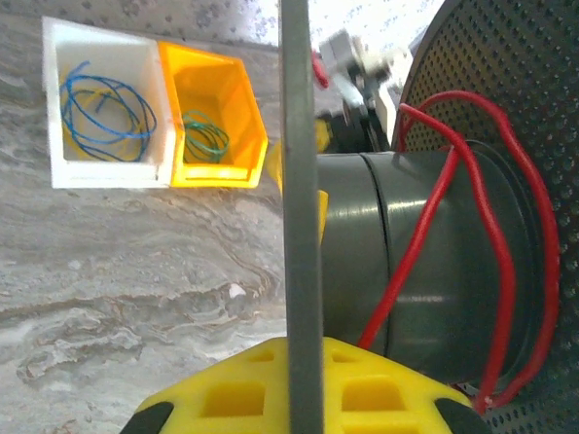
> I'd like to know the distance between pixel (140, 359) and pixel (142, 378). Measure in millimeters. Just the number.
18
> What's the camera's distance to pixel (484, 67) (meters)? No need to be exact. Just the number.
0.13
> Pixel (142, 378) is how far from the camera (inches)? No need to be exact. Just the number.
15
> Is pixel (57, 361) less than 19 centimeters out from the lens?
No.
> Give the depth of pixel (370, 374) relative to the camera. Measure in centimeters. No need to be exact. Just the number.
7
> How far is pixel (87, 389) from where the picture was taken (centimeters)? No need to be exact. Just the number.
35
